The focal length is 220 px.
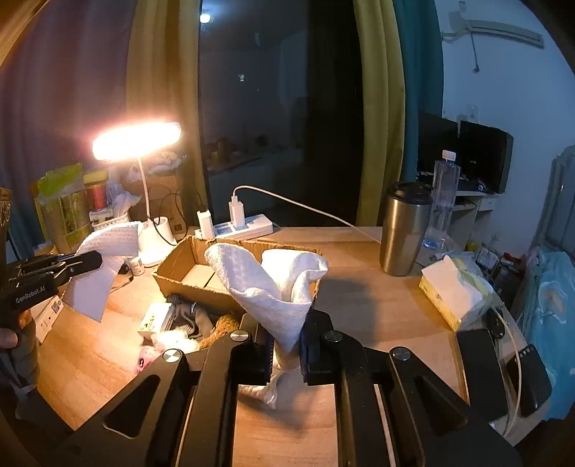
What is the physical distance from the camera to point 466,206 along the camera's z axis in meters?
1.005

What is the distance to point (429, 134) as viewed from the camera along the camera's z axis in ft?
3.541

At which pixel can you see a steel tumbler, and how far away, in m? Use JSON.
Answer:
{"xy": [405, 230], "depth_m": 0.331}

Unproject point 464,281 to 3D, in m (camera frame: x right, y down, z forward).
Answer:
(0.281, 0.072, 0.255)

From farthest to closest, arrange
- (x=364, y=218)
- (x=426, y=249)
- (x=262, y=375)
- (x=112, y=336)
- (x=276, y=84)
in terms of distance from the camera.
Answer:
1. (x=364, y=218)
2. (x=276, y=84)
3. (x=426, y=249)
4. (x=112, y=336)
5. (x=262, y=375)

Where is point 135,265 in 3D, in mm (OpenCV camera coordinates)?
(-317, 65, 394)

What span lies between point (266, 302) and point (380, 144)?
0.922 m

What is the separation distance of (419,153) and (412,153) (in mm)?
388

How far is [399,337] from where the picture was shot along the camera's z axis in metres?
0.265

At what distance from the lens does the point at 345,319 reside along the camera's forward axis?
0.310 m

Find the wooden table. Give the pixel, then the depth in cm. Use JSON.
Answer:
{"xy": [359, 302], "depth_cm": 33.9}

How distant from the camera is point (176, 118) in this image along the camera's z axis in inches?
21.12

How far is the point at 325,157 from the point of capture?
0.904 metres

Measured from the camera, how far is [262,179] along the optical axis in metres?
0.875

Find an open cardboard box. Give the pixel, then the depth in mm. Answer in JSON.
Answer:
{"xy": [187, 268], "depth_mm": 411}

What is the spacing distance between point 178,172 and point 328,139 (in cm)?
62.8

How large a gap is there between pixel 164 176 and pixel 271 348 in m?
0.518

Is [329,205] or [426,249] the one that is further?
[329,205]

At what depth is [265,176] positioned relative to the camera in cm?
87.5

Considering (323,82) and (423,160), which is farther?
(423,160)
